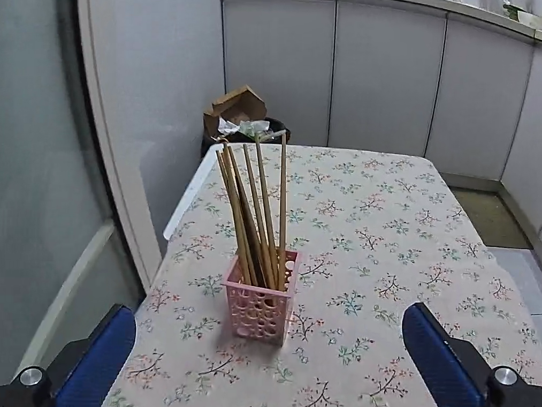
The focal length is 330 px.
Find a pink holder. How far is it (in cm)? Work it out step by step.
Pixel: (260, 311)
Opposite edges: (226, 288), (293, 299)
Span in pixels = sqrt((293 - 226)**2 + (299 - 288)**2) = 68 px
Physical span ~ 7.5 cm
Distance from the camera = focal length * physical span / span in pixels = 330 * 7.5 / 68 = 36.4 cm
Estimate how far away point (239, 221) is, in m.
0.379
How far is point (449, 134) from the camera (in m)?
1.147
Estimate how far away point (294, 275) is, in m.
0.358
